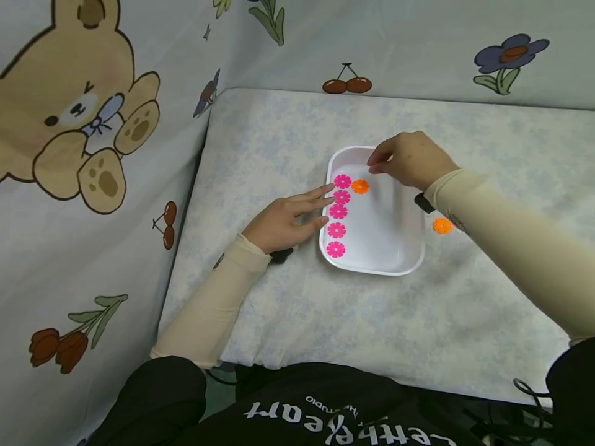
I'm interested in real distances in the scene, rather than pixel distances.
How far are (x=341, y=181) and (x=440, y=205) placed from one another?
226 millimetres

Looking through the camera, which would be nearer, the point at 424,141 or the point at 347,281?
the point at 424,141

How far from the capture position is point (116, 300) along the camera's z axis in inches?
14.88

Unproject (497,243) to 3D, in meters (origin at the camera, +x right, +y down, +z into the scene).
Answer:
(0.222, 0.026, 0.337)

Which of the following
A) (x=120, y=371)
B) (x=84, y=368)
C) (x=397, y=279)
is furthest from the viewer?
(x=397, y=279)

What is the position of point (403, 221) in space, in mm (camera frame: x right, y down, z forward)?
(192, -4, 538)

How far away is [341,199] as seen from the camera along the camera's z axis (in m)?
0.55

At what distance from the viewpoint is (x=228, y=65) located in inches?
22.91

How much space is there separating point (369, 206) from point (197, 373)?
412mm

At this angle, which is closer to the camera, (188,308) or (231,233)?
(188,308)

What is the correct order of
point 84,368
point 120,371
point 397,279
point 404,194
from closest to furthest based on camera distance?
point 84,368 → point 120,371 → point 397,279 → point 404,194

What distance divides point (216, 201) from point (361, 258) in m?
0.30

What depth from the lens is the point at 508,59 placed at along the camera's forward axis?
0.51 meters

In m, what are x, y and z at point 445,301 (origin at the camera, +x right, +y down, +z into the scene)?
(0.245, 0.144, 0.497)

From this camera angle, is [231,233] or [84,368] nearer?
[84,368]

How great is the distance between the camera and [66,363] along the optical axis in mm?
297

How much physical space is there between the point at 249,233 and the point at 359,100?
41.5 cm

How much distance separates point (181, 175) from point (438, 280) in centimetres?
51.3

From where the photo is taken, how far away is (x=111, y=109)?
0.25 m

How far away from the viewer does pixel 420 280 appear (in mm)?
505

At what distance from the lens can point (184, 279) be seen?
0.52 m

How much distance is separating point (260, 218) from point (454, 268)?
13.45 inches

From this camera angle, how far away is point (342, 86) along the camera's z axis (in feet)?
2.01
